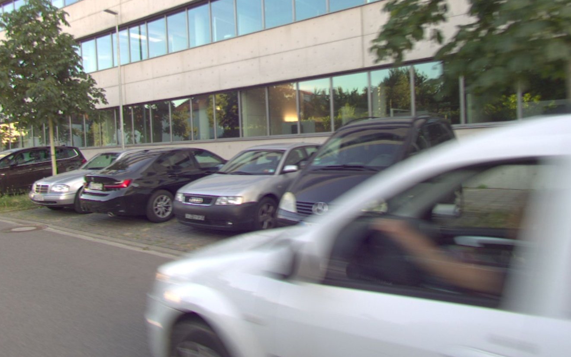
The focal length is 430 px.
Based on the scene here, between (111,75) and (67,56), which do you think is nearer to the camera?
(67,56)

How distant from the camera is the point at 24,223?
9.04 metres

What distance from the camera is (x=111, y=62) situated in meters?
19.1

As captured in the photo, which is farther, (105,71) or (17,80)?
(105,71)

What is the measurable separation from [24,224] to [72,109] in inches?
180

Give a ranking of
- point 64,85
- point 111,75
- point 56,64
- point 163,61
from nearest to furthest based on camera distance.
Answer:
point 56,64 → point 64,85 → point 163,61 → point 111,75

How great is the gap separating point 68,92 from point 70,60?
3.01ft

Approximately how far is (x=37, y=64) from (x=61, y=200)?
4881mm

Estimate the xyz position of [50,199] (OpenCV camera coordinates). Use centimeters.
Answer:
(-538, 47, 930)

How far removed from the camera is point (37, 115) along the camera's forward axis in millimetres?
11865

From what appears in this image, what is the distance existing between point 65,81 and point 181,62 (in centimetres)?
489

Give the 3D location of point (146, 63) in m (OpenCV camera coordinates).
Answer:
(-6.06, -4.67, 17.44)

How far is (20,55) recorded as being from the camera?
11259 mm

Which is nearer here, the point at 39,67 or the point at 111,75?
the point at 39,67

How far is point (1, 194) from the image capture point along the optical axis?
13167 mm

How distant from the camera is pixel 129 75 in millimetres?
18153

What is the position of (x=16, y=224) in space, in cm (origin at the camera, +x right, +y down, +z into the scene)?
(-606, 99, 911)

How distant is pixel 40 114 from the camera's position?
13.0 m

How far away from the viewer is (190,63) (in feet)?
52.8

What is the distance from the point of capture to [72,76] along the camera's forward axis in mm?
12303

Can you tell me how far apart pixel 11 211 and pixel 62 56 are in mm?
4444

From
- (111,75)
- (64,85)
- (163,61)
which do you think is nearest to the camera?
(64,85)

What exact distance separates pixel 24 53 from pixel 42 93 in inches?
68.4
